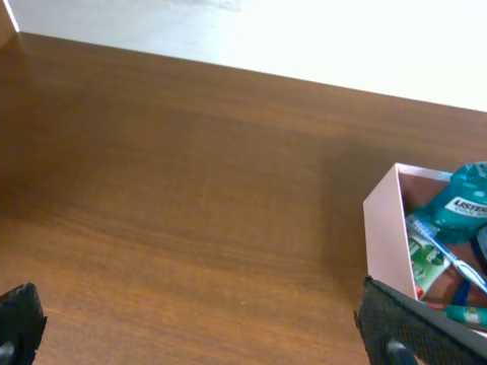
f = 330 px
From the fingertips, how far forward (along the gripper axis) is the blue toothbrush seen at column 470, row 274 in inches? Number only.
=> 9.3
distance from fingertips to the teal mouthwash bottle seen at column 485, row 191 in inches? Number only.
=> 15.7
How much do the fingers need to go left or right to get in line with the blue toothbrush seen at column 470, row 274 in inches?
=> right by 12.7
